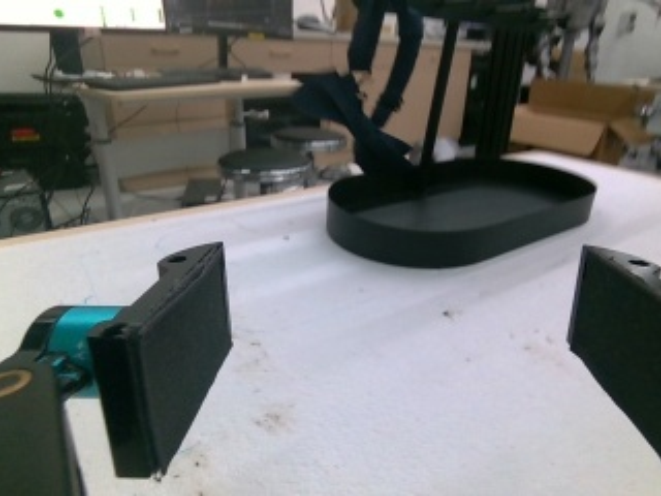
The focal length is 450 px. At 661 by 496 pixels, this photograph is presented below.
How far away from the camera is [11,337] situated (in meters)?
0.246

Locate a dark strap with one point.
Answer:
(358,108)

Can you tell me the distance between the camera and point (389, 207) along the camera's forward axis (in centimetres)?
44.7

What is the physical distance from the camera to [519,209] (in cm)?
45.3

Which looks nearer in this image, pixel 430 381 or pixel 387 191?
pixel 430 381

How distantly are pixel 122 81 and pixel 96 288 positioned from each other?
4.166 feet

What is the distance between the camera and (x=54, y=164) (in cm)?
243.5

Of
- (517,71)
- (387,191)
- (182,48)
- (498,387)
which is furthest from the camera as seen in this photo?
(182,48)

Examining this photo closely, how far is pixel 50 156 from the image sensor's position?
7.916 ft

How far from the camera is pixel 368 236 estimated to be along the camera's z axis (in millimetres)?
328

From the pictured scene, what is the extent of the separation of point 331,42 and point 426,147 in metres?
2.542

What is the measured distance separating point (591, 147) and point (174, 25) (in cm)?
171.0

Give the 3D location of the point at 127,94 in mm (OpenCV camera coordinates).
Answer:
(-553, -420, 1251)

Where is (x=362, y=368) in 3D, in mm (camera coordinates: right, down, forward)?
(16, 61, 225)

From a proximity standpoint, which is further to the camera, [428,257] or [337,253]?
[337,253]

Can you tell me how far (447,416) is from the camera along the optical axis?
0.640 feet

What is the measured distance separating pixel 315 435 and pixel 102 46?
2.454m

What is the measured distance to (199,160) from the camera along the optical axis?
1.964 meters
